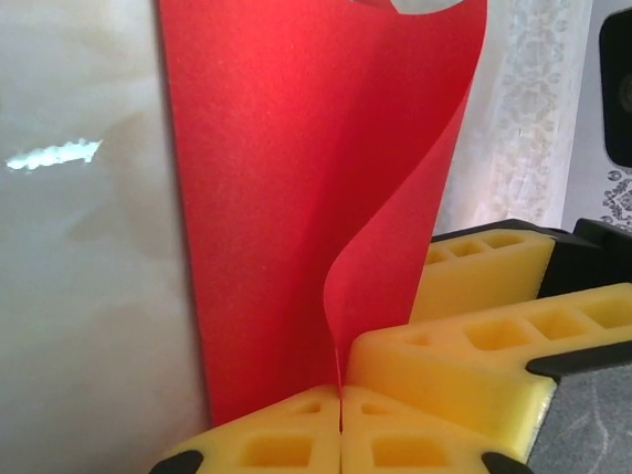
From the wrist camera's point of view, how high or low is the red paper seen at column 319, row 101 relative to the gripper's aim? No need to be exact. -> A correction of 6 cm up.
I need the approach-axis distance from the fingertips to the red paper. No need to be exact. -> Looks like 2 cm.
